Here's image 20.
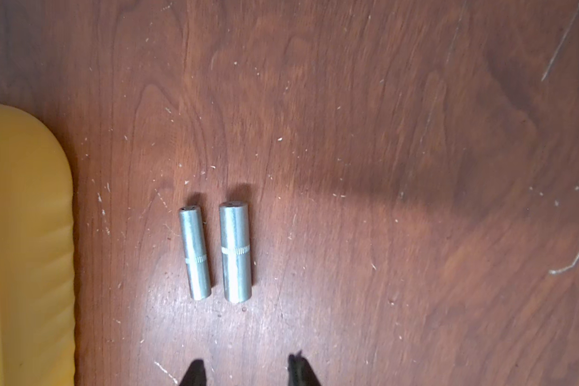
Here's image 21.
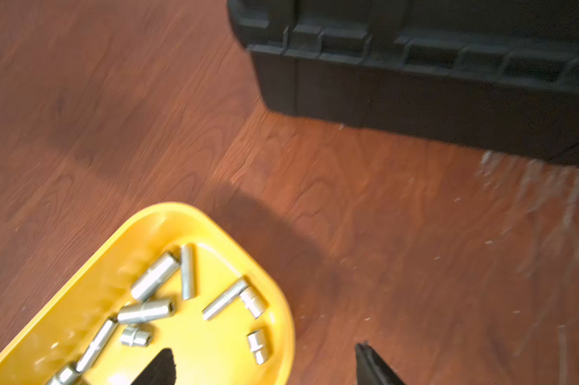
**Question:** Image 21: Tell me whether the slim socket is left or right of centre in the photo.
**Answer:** left

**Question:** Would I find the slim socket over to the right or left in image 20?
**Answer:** left

